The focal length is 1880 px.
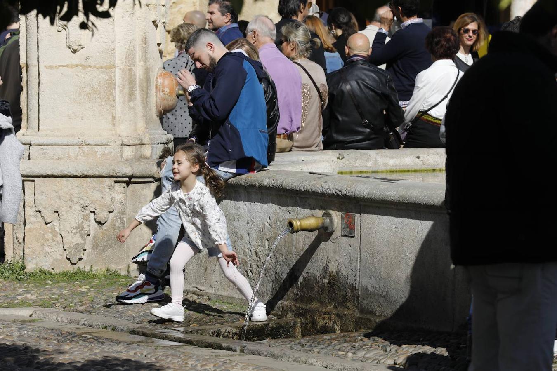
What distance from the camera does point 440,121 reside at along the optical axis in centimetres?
1605

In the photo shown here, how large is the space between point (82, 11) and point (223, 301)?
738cm

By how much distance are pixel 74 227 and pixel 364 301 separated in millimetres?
4012

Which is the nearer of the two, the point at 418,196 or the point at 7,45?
the point at 418,196

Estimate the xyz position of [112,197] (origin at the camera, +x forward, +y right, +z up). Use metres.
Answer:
(15.02, -1.33, -0.09)

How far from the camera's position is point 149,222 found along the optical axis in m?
15.2

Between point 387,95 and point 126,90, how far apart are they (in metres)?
2.34

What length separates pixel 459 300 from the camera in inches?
420

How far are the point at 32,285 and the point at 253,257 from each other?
6.93 feet

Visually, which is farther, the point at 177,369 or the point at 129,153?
the point at 129,153

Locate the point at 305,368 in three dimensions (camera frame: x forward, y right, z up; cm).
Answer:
(1018, 14, -99)

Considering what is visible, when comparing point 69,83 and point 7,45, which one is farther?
point 7,45

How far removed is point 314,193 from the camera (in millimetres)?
12414

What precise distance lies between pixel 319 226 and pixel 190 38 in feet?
7.14

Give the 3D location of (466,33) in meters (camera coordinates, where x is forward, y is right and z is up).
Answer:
(17.39, 1.74, 1.41)

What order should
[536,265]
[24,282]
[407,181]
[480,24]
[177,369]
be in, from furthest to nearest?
1. [480,24]
2. [24,282]
3. [407,181]
4. [177,369]
5. [536,265]

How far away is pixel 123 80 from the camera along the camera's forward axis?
1520cm

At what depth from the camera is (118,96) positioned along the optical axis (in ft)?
49.7

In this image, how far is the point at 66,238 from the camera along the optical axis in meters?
15.2

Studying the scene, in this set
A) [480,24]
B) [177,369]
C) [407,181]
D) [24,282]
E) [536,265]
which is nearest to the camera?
[536,265]

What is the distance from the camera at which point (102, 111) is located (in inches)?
598

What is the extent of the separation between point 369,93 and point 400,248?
4883mm

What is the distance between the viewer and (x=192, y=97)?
525 inches
